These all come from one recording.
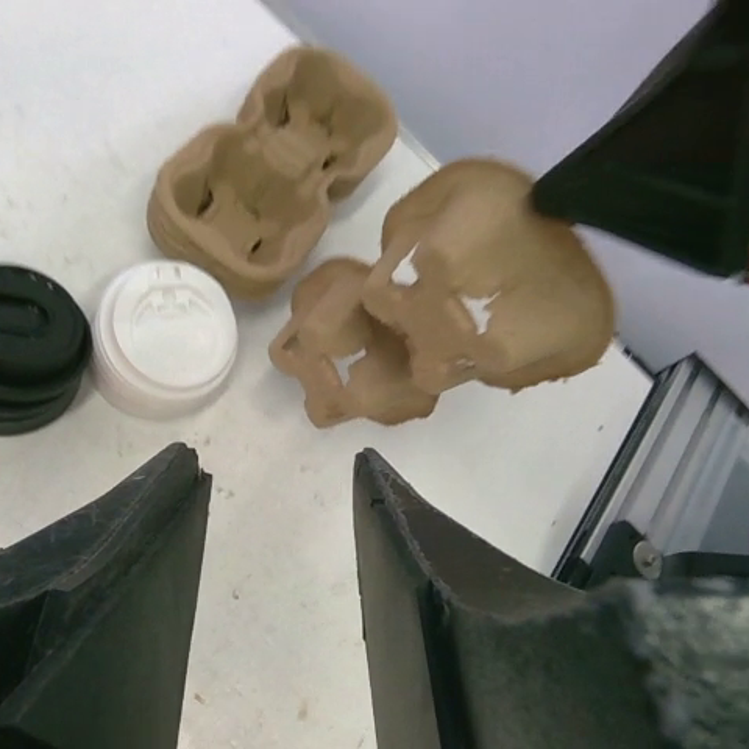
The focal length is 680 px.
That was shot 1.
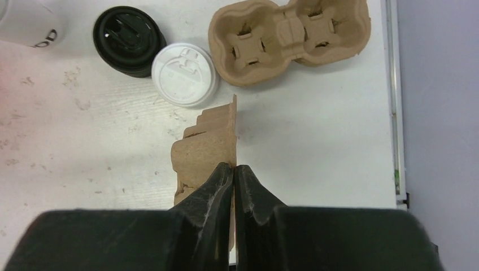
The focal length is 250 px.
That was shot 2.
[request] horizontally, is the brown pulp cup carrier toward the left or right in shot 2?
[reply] right
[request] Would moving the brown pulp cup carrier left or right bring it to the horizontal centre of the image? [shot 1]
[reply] right
